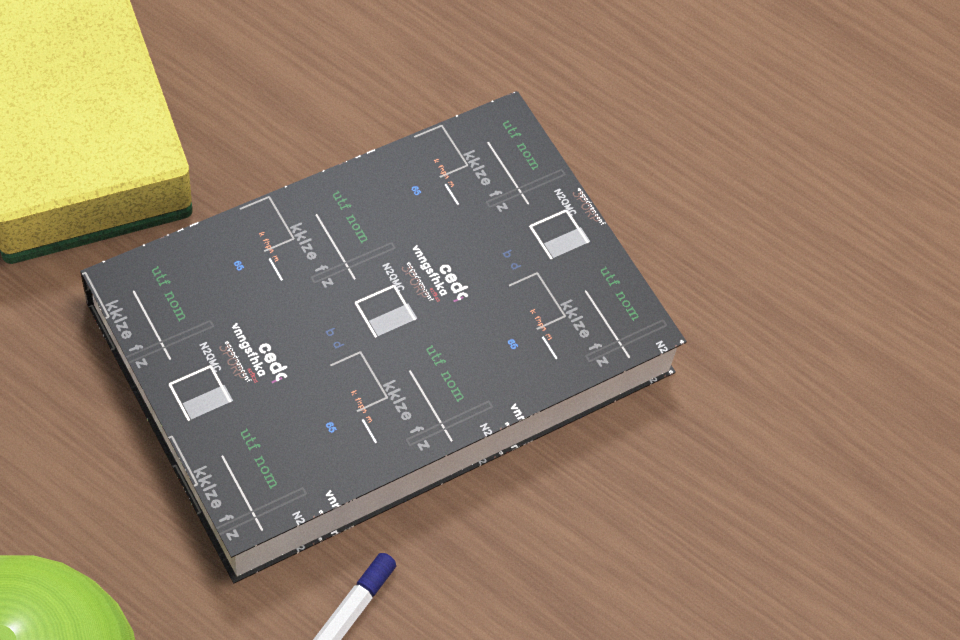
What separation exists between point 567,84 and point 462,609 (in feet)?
0.732

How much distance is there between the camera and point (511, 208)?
696 mm

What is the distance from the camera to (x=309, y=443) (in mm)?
644

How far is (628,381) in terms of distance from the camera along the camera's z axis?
0.683 m

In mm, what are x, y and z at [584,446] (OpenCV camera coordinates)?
(37, 45, 679)

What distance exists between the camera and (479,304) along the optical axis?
67.6cm

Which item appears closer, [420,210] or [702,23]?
[420,210]

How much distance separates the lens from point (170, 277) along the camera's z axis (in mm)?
671

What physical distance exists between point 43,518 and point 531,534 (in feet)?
0.544

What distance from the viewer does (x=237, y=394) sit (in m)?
0.651

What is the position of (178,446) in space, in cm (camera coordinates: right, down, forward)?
(-10.0, 4.2, 64.0)

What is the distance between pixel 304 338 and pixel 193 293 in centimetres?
4.2

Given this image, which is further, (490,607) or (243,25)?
(243,25)

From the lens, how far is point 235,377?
0.654 metres

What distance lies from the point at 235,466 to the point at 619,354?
0.139 m

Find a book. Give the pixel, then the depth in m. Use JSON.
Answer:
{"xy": [378, 330], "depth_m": 0.667}

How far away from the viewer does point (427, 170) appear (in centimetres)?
70.2

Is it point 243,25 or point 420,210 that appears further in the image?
point 243,25
